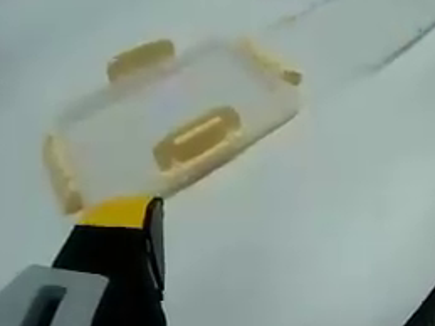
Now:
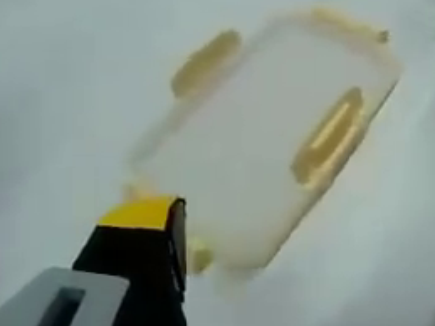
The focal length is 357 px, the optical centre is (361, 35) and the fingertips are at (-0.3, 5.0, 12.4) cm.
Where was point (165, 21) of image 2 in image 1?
[133, 22]
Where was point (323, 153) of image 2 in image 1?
[187, 152]
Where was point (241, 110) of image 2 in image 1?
[153, 105]
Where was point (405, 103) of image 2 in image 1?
[288, 137]
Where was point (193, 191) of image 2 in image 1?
[92, 155]
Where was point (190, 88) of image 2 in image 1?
[121, 76]
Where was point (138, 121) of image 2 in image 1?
[79, 92]
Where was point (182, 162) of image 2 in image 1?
[97, 131]
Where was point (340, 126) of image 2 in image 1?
[207, 135]
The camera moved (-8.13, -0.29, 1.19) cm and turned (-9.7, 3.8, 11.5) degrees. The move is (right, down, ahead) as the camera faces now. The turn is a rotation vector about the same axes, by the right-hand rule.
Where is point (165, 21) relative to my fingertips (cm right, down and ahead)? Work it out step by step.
Same point in image 1: (133, 22)
Lens distortion: too large to triangulate
Depth ≈ 28.1 cm
Right of the camera ≈ -17.3 cm
Down from the camera ≈ -1.3 cm
Offset = (right, down, depth) - fingertips = (-17.3, -1.3, 28.1) - (-0.3, 5.0, 12.4) = (-17.0, -6.3, 15.7) cm
Between the fingers? no
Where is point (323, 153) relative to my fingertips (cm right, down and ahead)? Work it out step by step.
Same point in image 1: (187, 152)
Lens distortion: too large to triangulate
Depth ≈ 17.0 cm
Right of the camera ≈ -1.9 cm
Down from the camera ≈ 5.9 cm
Offset = (right, down, depth) - fingertips = (-1.9, 5.9, 17.0) - (-0.3, 5.0, 12.4) = (-1.6, 0.9, 4.6) cm
Between the fingers? no
